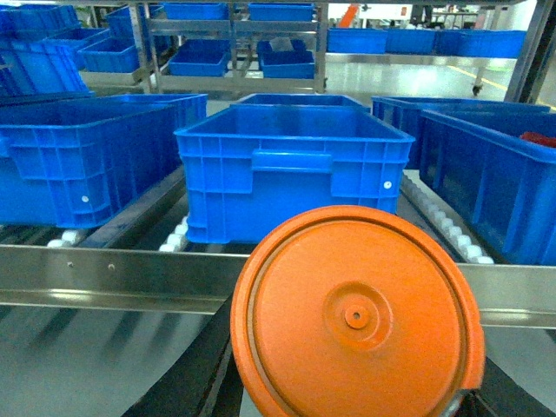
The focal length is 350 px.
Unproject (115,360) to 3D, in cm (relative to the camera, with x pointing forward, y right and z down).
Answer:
(76.3, -37.0, 31.7)

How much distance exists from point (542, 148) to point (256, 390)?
0.49m

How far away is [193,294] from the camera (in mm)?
477

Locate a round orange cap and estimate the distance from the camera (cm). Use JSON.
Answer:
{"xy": [355, 317], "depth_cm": 6.6}

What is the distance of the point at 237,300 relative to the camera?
0.07 metres

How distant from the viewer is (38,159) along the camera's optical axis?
502mm

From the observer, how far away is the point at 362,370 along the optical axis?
0.209 feet

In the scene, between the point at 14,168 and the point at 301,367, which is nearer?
the point at 301,367

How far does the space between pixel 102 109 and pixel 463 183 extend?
0.85 meters

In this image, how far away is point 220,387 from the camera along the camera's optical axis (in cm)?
6.5

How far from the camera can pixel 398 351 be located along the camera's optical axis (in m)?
0.07

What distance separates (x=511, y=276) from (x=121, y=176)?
0.62 meters

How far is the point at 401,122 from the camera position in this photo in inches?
35.64

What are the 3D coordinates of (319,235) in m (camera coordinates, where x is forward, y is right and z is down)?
(0.069, 0.007, 0.004)

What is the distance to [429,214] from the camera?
2.229 feet

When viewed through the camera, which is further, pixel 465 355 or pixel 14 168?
pixel 14 168

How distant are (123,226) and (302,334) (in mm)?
519

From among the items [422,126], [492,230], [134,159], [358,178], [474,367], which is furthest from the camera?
[422,126]
